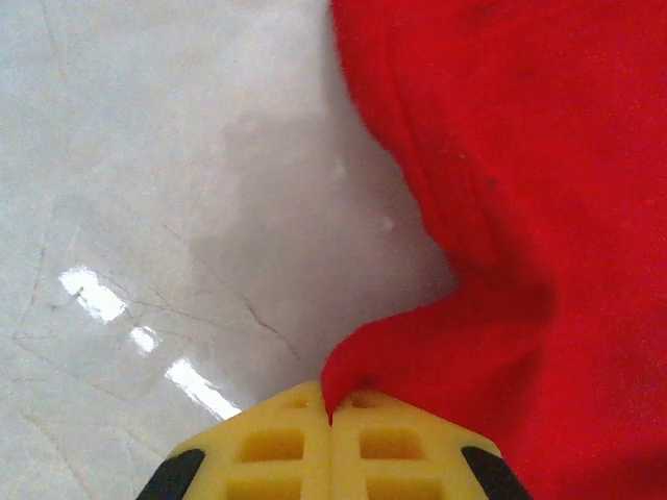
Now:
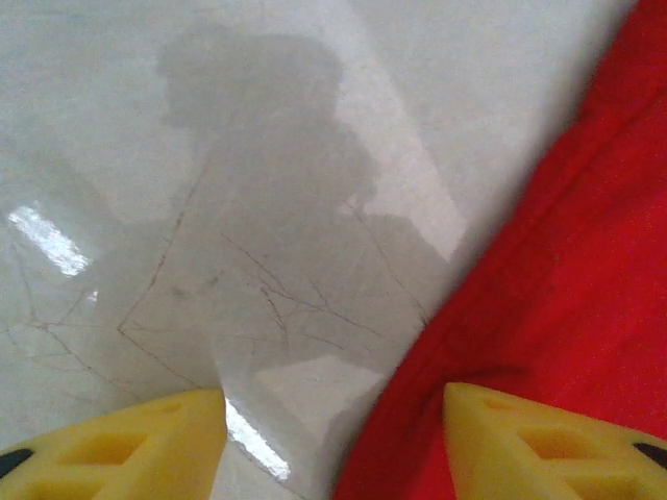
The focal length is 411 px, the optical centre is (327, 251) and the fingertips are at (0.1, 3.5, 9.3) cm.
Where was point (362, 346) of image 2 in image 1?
[205, 335]
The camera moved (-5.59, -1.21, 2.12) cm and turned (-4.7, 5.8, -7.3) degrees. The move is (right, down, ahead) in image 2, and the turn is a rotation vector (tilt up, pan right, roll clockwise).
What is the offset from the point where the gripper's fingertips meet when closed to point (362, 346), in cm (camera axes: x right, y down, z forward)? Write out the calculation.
Same point in image 1: (205, 335)
Lens distortion: small
Corrected for the turn = (205, 335) rotated by (4.7, -5.8, 7.3) degrees = (152, 284)
Disparity in x = 152 − 362 = -210 px
Pixels from centre = 152 − 327 = -175 px
Depth = (focal length × move right − pixels from centre × move ahead) ÷ disparity = (411 × (-5.59) − (-175) × 2.12) ÷ (-210) = (-2297.49 − (-371)) ÷ (-210) = -1926.49 ÷ (-210) = 9.2 cm
Right of the camera = (x − centre x) × depth ÷ focal length = (362 − 327) × 9.2 ÷ 411 = 0.8 cm
Down from the camera = (y − centre y) × depth ÷ focal length = (346 − 251) × 9.2 ÷ 411 = 2.1 cm
Offset = (right, down, depth) − fingertips = (0.8, 2.1, 9.2) − (0.1, 3.5, 9.3) = (0.7, -1.4, -0.1) cm
If I closed now, would that point be between the fingertips? maybe
